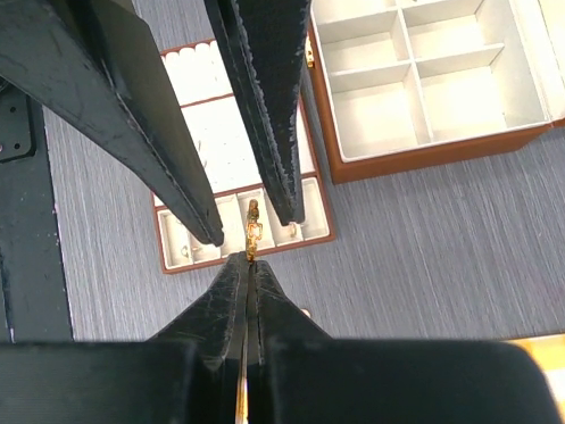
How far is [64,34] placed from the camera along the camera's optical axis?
0.223ft

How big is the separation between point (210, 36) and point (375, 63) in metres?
0.166

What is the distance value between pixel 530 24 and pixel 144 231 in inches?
14.93

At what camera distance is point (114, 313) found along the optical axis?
1.332 feet

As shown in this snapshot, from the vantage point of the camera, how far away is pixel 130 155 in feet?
0.312

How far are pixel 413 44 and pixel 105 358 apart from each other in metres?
0.457

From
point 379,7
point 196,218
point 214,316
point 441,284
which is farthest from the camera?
point 379,7

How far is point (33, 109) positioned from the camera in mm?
441

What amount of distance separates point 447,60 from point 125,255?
34.4 centimetres

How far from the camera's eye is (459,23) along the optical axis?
436 mm

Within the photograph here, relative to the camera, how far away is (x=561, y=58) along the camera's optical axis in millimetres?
366

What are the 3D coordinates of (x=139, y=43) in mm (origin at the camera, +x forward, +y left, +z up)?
(102, 34, 39)

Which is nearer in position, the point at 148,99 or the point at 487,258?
the point at 148,99

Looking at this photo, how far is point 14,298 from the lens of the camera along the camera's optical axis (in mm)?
410

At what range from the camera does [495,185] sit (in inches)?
16.30

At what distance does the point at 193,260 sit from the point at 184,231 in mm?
28

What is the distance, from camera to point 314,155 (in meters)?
0.402

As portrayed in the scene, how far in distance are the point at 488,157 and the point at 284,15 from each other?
39.0 centimetres

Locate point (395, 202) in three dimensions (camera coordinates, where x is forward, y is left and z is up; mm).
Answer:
(415, -102, 8)

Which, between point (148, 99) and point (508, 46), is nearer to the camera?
point (148, 99)

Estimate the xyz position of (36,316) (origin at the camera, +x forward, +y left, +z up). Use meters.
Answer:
(0.406, 0.233, -0.099)

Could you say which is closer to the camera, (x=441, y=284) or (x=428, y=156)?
(x=428, y=156)

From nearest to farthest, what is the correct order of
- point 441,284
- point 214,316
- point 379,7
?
point 214,316, point 441,284, point 379,7
